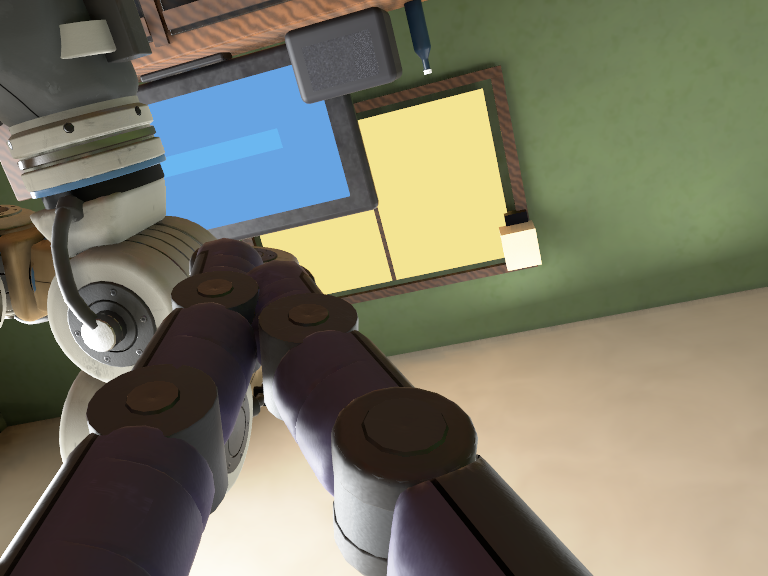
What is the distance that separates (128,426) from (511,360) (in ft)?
11.545

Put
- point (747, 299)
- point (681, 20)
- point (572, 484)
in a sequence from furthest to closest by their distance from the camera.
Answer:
point (747, 299), point (681, 20), point (572, 484)

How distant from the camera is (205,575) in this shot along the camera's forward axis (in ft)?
8.207

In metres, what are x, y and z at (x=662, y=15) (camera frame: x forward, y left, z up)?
(3.144, -1.362, 1.333)

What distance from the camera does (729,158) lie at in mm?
3343

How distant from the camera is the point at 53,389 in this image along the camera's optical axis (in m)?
4.303

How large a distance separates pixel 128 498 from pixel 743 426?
2.886 meters

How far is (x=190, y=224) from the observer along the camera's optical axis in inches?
12.48

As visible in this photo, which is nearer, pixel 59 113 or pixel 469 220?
pixel 59 113

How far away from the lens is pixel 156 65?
234.1 centimetres

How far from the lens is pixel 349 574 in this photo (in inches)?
91.01

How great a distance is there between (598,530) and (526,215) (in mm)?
1749

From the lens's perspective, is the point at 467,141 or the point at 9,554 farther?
the point at 467,141

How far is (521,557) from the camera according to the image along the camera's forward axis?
66mm

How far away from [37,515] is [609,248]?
374.2cm

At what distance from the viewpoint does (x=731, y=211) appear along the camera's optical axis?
135.27 inches

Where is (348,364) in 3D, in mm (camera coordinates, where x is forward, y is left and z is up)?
(98, 5, -12)

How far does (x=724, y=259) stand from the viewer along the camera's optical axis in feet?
11.580

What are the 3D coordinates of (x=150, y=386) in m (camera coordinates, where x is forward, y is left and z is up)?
(0.092, 0.033, -0.014)

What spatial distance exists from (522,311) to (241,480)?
181.9cm

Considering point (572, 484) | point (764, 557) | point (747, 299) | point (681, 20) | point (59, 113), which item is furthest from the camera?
point (747, 299)

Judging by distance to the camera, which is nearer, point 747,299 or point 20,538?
point 20,538

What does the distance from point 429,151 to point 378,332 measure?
1136mm
